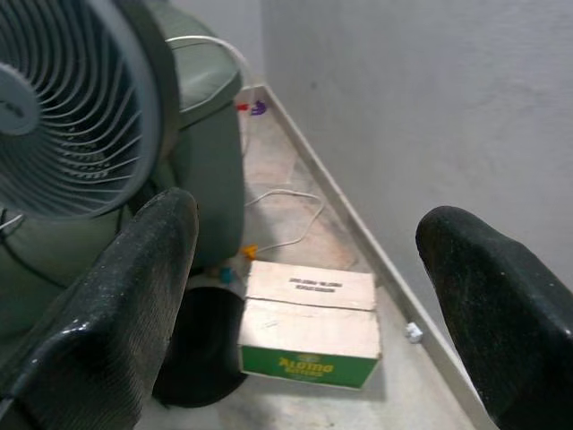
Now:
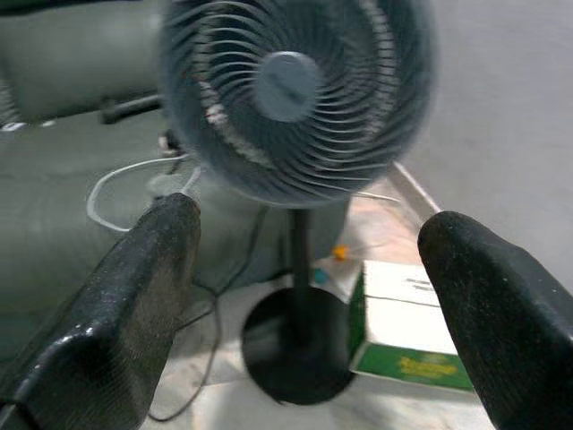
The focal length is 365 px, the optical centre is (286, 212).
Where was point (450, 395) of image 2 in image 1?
[338, 392]
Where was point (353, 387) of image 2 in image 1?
[243, 387]
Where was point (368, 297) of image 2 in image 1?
[249, 299]
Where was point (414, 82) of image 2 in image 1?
[127, 93]
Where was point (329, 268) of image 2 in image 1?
[238, 267]
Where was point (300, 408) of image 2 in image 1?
[186, 410]
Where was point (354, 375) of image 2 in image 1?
[245, 376]
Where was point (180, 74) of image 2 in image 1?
out of view
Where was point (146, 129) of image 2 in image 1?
hidden
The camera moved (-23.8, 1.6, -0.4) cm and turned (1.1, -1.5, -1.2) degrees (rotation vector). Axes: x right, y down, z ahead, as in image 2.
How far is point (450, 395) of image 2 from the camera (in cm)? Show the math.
In image 1: (338, 392)
Lens distortion: small
Corrected for the turn = (338, 392) rotated by (-1.1, 1.5, 1.2) degrees = (344, 403)
Shift in x = 344 − 450 = -106 px
Pixels from centre = 344 − 286 = 58 px
Depth = (focal length × move right − pixels from centre × move ahead) ÷ shift = (365 × (-23.8) − 58 × (-0.4)) ÷ (-106) = (-8687 − (-23.2)) ÷ (-106) = -8663.8 ÷ (-106) = 81.7 cm
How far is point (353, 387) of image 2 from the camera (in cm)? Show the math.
In image 1: (243, 387)
Lens distortion: small
Corrected for the turn = (243, 387) rotated by (-1.1, 1.5, 1.2) degrees = (249, 394)
Shift in x = 249 − 353 = -104 px
Pixels from centre = 249 − 286 = -37 px
Depth = (focal length × move right − pixels from centre × move ahead) ÷ shift = (365 × (-23.8) − (-37) × (-0.4)) ÷ (-104) = (-8687 − 14.8) ÷ (-104) = -8701.8 ÷ (-104) = 83.7 cm
